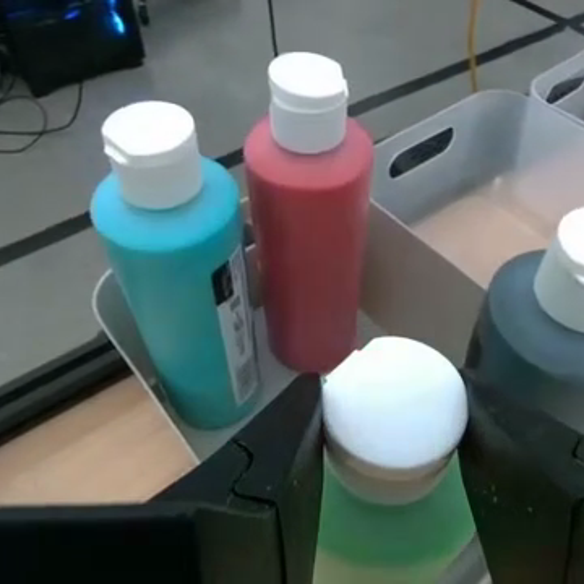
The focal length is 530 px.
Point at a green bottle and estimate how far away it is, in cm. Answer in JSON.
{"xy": [398, 526], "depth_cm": 10.5}
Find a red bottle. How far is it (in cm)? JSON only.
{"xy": [307, 145], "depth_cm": 18.5}
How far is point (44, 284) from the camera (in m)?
1.425
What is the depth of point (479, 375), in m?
0.167
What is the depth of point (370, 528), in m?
0.106
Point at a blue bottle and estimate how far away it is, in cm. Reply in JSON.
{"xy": [166, 197], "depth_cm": 16.6}
